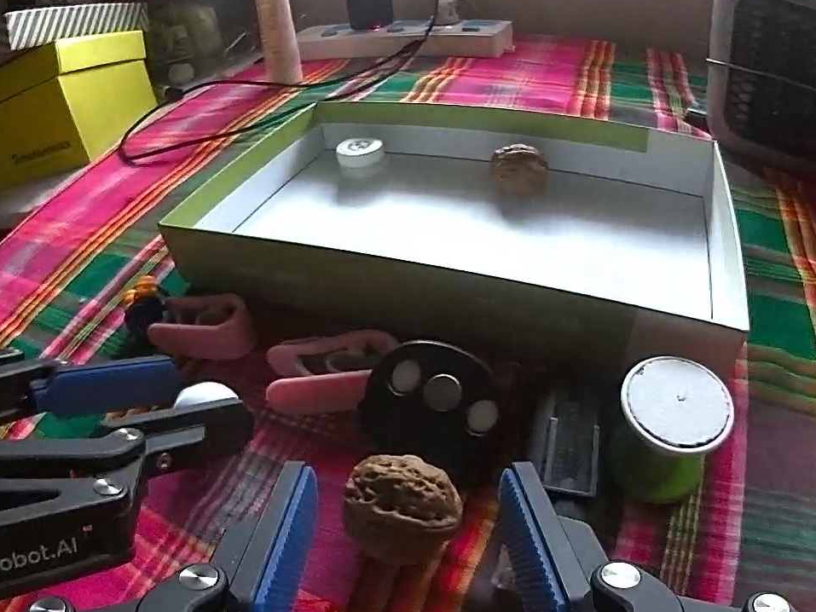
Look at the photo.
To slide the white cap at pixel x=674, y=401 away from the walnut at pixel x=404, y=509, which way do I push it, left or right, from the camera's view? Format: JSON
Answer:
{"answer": "right"}
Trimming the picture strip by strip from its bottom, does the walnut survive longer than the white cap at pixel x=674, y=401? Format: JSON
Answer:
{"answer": "no"}
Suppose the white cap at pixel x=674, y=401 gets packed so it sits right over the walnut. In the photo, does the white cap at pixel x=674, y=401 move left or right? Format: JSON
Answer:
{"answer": "left"}
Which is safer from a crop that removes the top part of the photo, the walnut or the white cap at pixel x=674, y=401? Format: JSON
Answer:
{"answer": "the walnut"}
